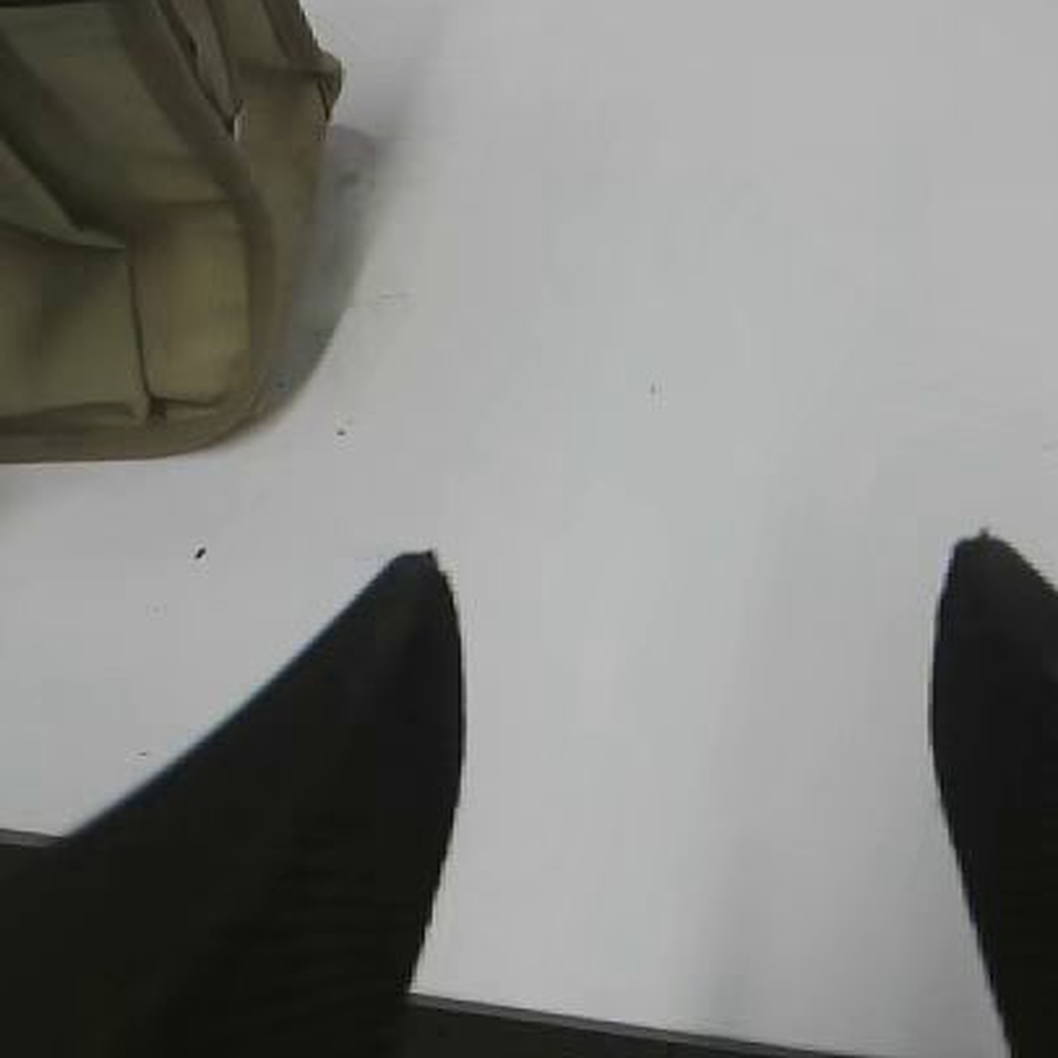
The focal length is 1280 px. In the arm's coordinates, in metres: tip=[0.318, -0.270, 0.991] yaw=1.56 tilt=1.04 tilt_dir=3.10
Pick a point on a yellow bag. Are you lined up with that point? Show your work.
Yellow bag: at (87, 173)
Where the gripper would land, going straight down: (627, 1045)
Offset right in the picture: about -0.155 m
Offset up in the picture: about 0.205 m
Picture right, in the arm's axes = (cos(yaw), sin(yaw)) = (cos(1.56), sin(1.56)) = (0.011, 1.000)
Picture up, in the arm's axes = (-sin(yaw), cos(yaw)) = (-1.000, 0.011)
Move = offset right * picture right + offset up * picture up = -0.155 * (0.011, 1.000) + 0.205 * (-1.000, 0.011) = (-0.207, -0.153) m
Target = tip + move = (0.318, -0.270) + (-0.207, -0.153) = (0.111, -0.423) m
Distance to move = sqrt((-0.207)^2 + (-0.153)^2) = 0.257 m
Lined up (within 0.02 m)? 0.257 >= 0.02, so no
